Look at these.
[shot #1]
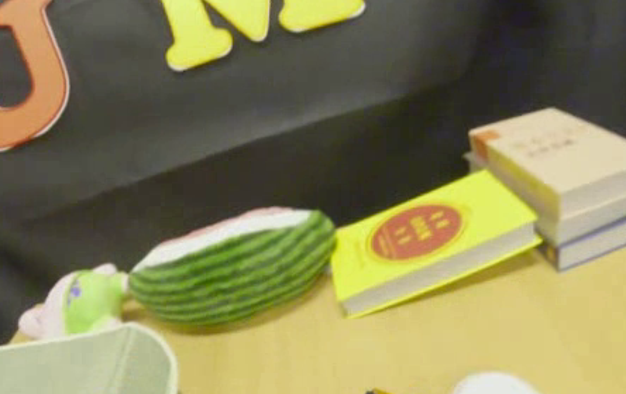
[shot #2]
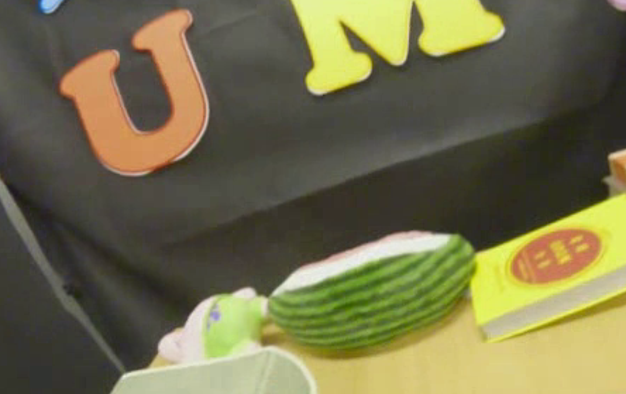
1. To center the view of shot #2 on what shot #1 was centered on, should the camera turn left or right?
right
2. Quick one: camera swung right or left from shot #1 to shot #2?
left
